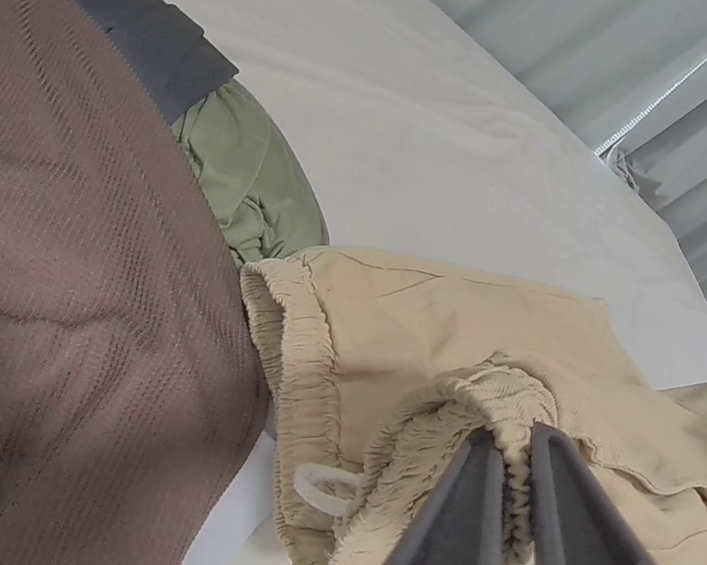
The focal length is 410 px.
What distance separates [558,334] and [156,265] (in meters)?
0.362

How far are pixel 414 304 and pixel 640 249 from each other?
0.822 meters

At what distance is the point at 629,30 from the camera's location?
2.699ft

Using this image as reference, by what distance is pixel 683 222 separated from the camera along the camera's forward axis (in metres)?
1.318

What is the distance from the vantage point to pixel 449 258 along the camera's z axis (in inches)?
14.43

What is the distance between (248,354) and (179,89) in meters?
0.153

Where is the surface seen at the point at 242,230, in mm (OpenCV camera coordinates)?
(-61, -27, 231)

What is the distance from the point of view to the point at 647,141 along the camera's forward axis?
1094 mm

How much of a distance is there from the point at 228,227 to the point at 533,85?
115.7cm

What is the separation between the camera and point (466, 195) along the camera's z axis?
44.4 cm

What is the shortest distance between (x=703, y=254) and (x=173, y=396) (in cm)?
202.2

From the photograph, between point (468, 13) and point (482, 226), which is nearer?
point (482, 226)

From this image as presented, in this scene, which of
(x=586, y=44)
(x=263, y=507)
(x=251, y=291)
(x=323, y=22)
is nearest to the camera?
(x=263, y=507)

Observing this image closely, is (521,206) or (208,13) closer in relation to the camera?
(208,13)

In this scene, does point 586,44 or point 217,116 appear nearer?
point 217,116

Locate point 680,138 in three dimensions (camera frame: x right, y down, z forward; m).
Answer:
(1.091, -0.484, 1.014)

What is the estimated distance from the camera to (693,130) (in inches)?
38.23

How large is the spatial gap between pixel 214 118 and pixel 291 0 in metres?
0.313

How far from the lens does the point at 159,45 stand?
8.76 inches

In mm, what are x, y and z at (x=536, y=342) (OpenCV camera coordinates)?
(162, 59, 345)

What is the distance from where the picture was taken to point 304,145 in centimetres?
33.3

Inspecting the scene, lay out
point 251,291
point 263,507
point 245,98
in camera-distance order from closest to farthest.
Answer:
point 263,507, point 251,291, point 245,98

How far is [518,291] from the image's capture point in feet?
1.267
